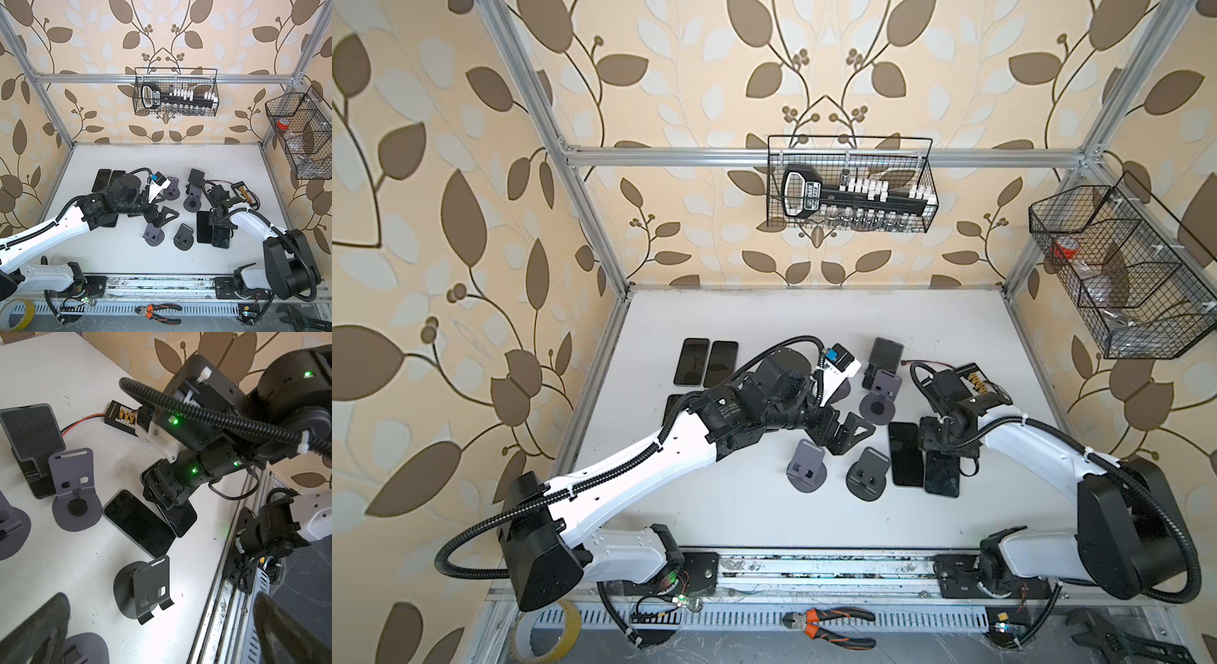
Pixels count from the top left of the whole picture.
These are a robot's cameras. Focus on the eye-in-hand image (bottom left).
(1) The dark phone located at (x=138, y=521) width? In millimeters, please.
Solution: 70 millimeters
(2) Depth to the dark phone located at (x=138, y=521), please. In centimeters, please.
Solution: 37.4 centimeters
